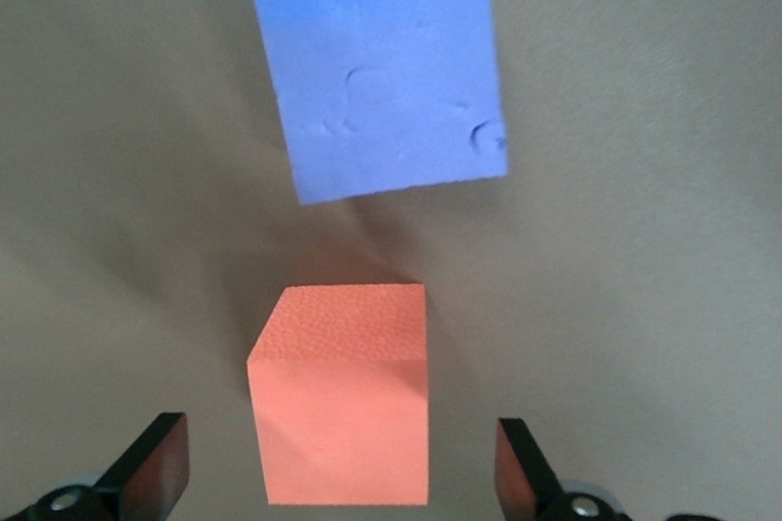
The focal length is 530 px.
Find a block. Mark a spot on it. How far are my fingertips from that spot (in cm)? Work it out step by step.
Where the fingertips would meet: pixel (343, 443), depth ≈ 16.4 cm
Block: pixel (337, 360), depth ≈ 16.0 cm
Ahead = object depth - fingertip depth = 16.0 - 16.4 = -0.4 cm
Right of the fingertips ≈ -0.1 cm
Down from the fingertips ≈ -2.7 cm
Distance = sqrt(ahead^2 + right^2 + down^2) = sqrt((-0.4)^2 + (-0.1)^2 + (-2.7)^2) = 2.7 cm
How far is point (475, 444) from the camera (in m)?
0.24
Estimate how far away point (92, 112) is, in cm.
20.4
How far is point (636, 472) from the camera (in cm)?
24.3
